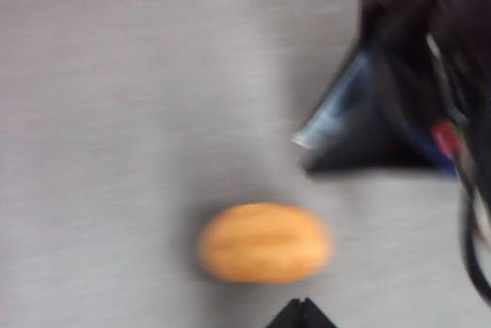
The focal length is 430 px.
What is the true length of the orange-brown potato seen at 261,242, not its size in pixels?

111 mm

What's the grasp width for the orange-brown potato seen at 261,242?

58 mm

